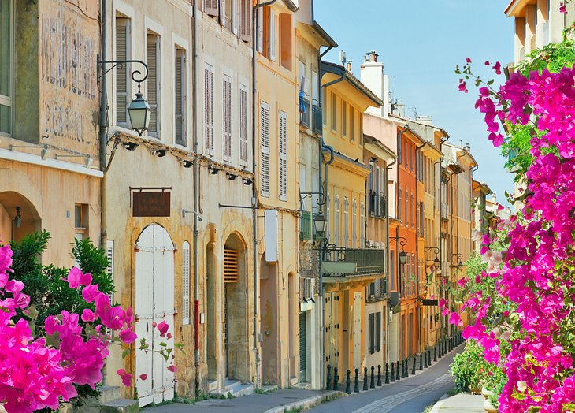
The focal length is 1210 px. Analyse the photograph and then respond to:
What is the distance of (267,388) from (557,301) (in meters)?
20.0

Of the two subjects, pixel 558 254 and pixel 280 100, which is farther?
pixel 280 100

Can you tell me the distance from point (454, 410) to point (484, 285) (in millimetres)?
15918

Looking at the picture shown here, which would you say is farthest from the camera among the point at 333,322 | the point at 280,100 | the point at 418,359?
the point at 418,359

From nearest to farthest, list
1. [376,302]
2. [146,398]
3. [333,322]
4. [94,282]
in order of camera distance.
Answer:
[94,282], [146,398], [333,322], [376,302]

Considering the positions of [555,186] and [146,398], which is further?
[146,398]

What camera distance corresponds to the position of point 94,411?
47.5 feet

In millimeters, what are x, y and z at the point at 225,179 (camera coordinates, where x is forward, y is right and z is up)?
(23922, -1225, 538)

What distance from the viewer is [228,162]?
79.2 ft

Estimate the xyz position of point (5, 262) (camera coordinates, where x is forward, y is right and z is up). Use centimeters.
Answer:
(629, -147, -29)

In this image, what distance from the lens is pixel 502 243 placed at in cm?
773

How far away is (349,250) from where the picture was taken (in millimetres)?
34719

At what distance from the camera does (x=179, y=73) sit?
21156 millimetres

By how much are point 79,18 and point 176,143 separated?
17.5ft

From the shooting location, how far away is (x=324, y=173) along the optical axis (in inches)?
1396

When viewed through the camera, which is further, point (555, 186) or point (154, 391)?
point (154, 391)

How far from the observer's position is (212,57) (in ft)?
75.0

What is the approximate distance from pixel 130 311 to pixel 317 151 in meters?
28.1

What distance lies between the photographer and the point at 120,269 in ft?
58.0

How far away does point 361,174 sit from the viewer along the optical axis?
4194 cm

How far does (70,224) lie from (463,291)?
8298 mm

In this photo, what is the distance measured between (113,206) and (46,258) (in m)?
2.45

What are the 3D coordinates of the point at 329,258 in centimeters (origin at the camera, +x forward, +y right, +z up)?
(3566, 124, -155)
